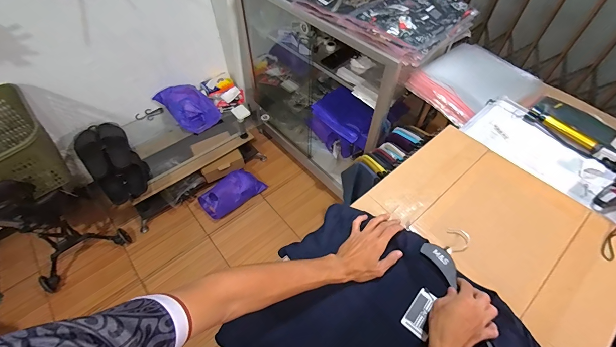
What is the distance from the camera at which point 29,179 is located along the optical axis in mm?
1175

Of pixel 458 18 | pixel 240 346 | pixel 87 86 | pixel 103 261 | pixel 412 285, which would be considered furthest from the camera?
pixel 103 261

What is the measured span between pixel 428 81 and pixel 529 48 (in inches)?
46.22

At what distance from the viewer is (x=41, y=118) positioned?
1.389 metres

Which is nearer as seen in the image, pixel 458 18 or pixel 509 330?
pixel 509 330

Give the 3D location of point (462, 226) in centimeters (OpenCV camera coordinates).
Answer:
(35.0, 11.9, 66.6)

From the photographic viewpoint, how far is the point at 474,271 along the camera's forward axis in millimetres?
612

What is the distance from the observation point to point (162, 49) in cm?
158.3

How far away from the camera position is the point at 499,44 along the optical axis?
183.0cm

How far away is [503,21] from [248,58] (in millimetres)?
1557

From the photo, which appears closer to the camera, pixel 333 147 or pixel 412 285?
pixel 412 285

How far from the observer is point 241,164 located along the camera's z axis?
71.71 inches

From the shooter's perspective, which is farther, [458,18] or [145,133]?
[145,133]

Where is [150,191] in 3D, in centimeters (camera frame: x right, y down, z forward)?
(-85.0, 9.6, 158.1)

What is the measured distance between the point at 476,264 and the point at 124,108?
181.2 cm

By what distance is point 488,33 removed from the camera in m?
1.855

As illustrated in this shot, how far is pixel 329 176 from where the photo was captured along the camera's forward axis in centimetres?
185.2

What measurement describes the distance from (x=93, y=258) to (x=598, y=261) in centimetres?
206.5

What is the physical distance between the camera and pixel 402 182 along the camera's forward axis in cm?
72.9

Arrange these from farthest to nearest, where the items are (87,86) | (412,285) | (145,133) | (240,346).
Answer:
1. (145,133)
2. (87,86)
3. (412,285)
4. (240,346)

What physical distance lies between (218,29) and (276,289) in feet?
5.394

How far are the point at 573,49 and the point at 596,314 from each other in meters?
1.648

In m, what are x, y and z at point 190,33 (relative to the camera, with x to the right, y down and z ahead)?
(-0.653, -0.773, 1.624)
